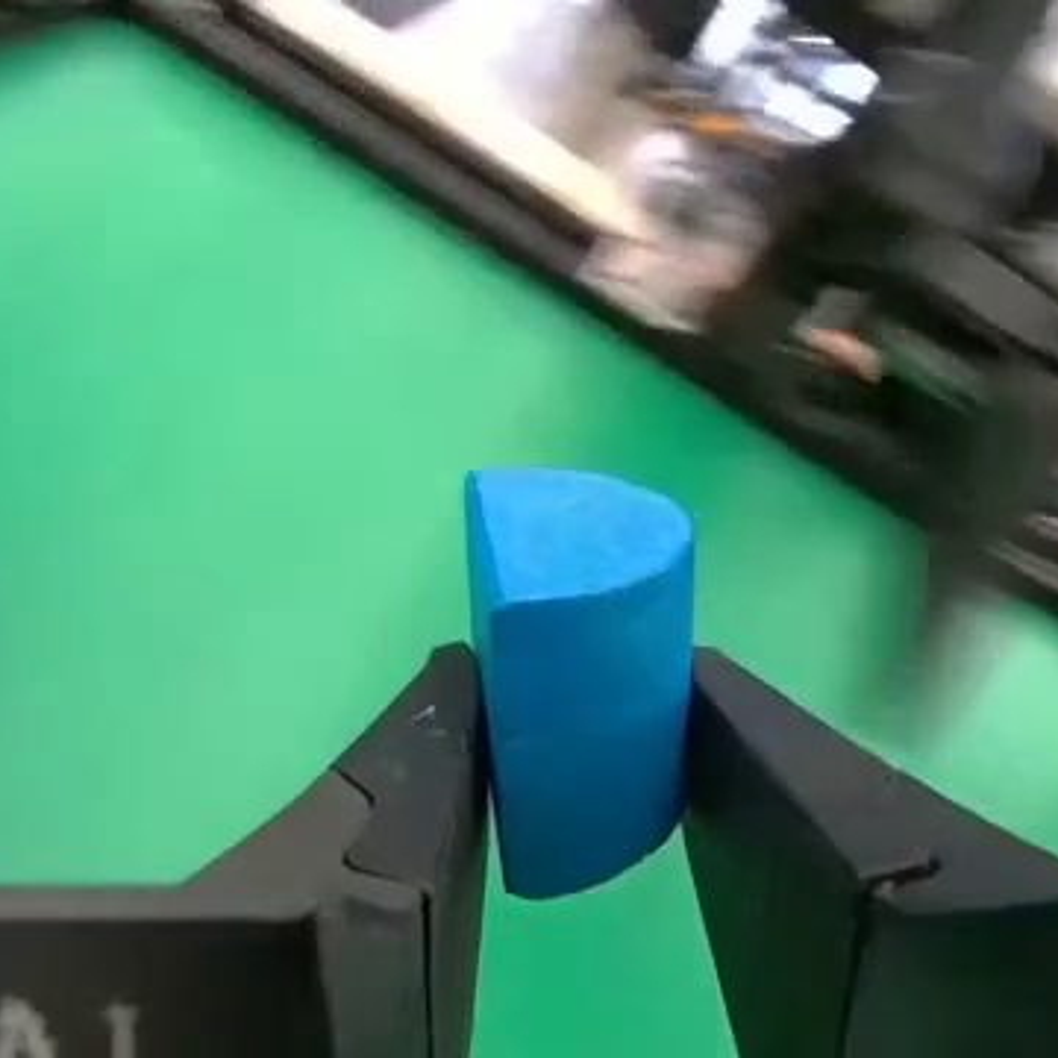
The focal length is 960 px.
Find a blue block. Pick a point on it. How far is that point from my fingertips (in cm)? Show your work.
Where the fingertips would meet: at (577, 705), depth ≈ 11.0 cm
Blue block: at (571, 692), depth ≈ 8.4 cm
Forward = object depth - fingertip depth = 8.4 - 11.0 = -2.6 cm
Right of the fingertips ≈ -0.3 cm
Down from the fingertips ≈ -0.6 cm
Straight-line distance = √(forward² + right² + down²) = √((-2.6)² + (-0.3)² + (-0.6)²) = 2.7 cm
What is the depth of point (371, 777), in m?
0.074
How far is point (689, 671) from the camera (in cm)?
9.3
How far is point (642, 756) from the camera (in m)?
0.088
